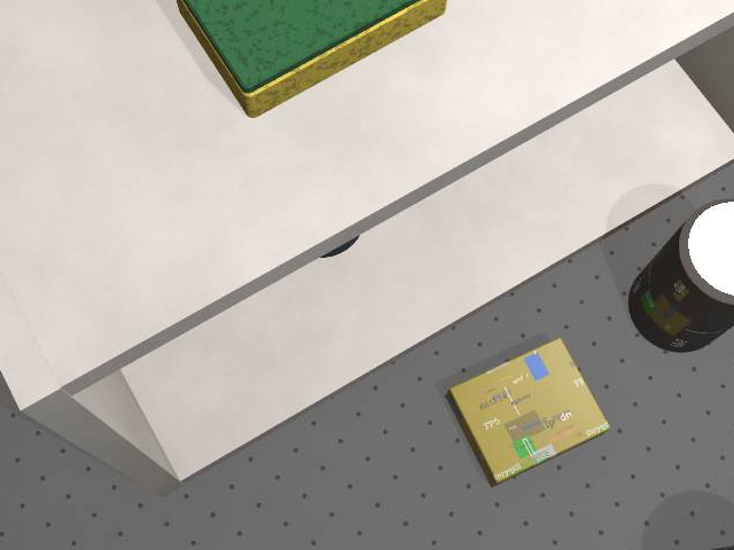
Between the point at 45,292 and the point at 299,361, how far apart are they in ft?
1.010

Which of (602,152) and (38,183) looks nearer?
(38,183)

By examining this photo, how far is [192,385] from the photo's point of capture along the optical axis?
675mm

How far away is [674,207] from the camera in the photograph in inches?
29.13

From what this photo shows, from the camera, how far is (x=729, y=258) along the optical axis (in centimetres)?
59.8

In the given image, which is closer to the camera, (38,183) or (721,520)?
(38,183)

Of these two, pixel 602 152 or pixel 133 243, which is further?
pixel 602 152

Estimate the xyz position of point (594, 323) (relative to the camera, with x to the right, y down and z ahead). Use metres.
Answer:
(0.157, 0.034, 0.712)

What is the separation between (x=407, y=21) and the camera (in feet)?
1.360

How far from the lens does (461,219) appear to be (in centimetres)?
71.6

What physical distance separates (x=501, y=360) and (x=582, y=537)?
126 millimetres

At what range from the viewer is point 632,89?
75.0 cm

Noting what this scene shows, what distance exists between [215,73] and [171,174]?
4.8 centimetres

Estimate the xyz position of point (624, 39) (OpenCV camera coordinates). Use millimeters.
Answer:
(107, -98, 428)

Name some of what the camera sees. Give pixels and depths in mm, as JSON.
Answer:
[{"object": "box", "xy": [526, 411], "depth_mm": 663}, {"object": "can", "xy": [711, 275], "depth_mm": 595}]

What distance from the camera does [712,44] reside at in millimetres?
708

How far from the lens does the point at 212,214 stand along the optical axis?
400 millimetres

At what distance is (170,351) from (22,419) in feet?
0.365
